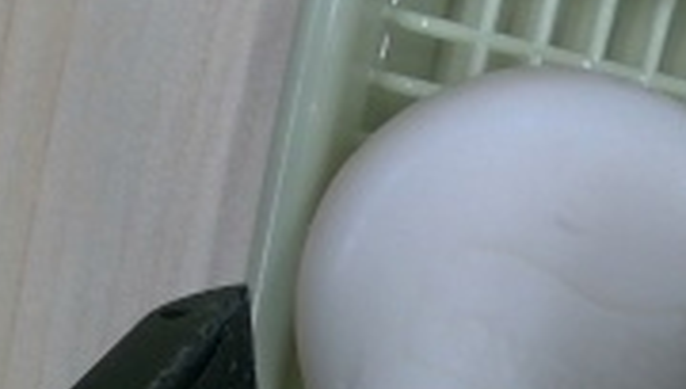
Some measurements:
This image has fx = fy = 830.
how far away is point (409,200) from the camera in this shot
Reply in plain English.
The camera sees point (409,200) at a depth of 99 mm.
is the camera less than 40 mm away from the white round soap at (543,310)
no
distance point (684,150) and the white round soap at (543,310)
Reply in plain English.
The distance separating point (684,150) and the white round soap at (543,310) is roughly 25 mm.
